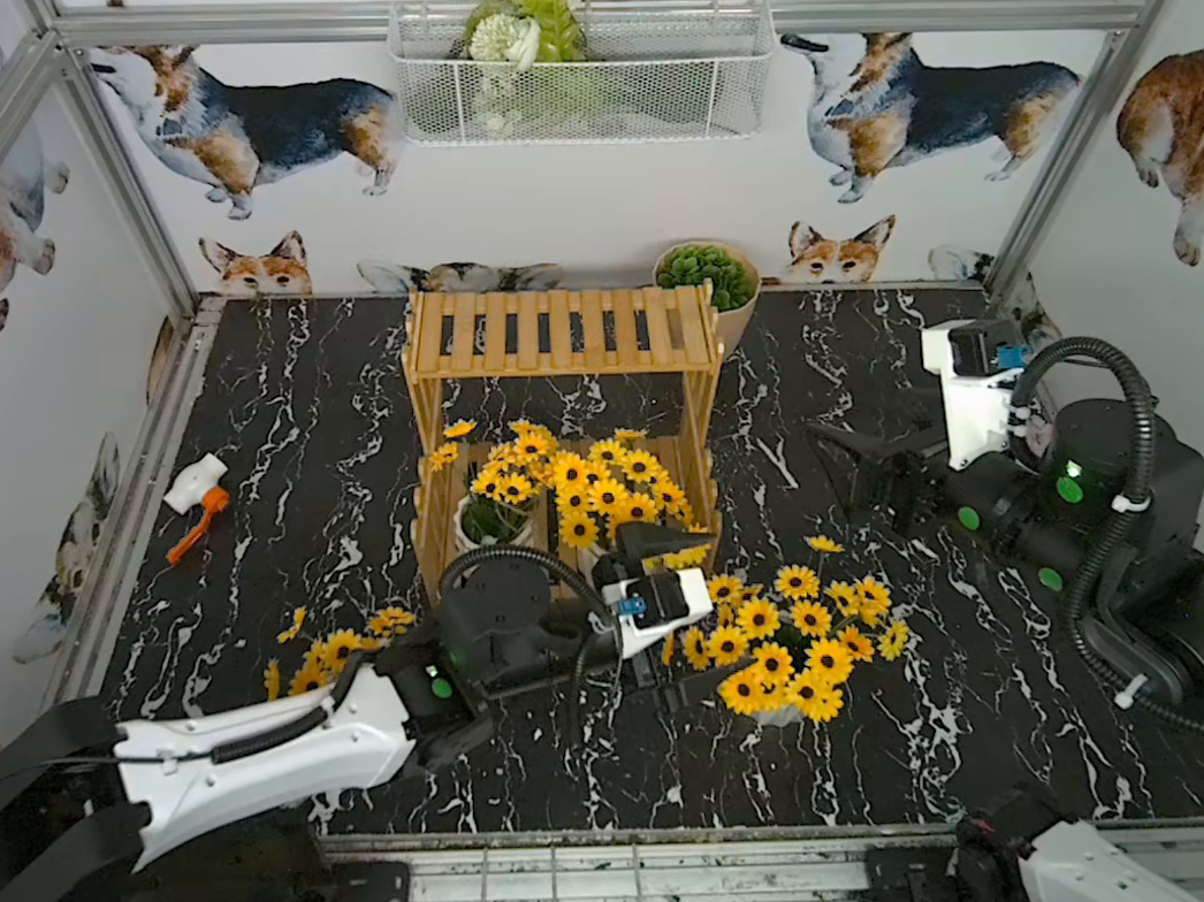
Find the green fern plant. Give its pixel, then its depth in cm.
(532, 21), 83.3 cm
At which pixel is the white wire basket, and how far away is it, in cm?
(701, 74), 87.0 cm
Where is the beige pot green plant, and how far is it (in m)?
(732, 277), 1.110 m
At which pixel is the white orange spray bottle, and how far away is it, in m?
(200, 488), 1.006 m
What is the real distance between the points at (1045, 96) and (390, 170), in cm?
82.2
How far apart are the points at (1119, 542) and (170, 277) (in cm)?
115.4
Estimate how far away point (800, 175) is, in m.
1.125
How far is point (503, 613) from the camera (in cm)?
55.9
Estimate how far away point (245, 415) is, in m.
1.113
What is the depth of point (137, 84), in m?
1.014
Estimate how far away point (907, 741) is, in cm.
84.6
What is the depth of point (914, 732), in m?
0.851
